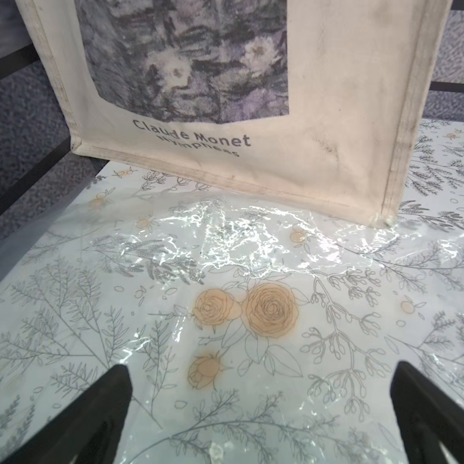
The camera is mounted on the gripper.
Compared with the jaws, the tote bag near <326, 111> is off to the right.
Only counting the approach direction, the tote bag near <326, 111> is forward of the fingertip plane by 0.144 m.
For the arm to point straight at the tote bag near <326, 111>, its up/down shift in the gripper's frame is 0.068 m up.
